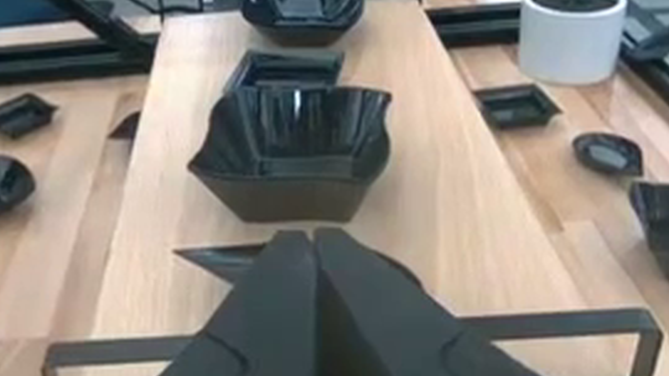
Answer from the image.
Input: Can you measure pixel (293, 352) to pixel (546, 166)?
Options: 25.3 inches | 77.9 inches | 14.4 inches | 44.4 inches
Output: 25.3 inches
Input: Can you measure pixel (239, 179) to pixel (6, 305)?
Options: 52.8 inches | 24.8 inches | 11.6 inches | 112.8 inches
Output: 11.6 inches
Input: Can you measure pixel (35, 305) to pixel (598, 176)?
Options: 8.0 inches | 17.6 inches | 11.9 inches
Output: 17.6 inches
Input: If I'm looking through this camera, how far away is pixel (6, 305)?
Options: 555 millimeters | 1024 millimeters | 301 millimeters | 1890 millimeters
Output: 555 millimeters
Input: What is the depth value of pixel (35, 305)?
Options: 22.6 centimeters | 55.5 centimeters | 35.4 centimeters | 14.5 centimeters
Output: 55.5 centimeters
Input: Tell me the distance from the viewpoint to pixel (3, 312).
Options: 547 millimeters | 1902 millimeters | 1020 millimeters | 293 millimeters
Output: 547 millimeters
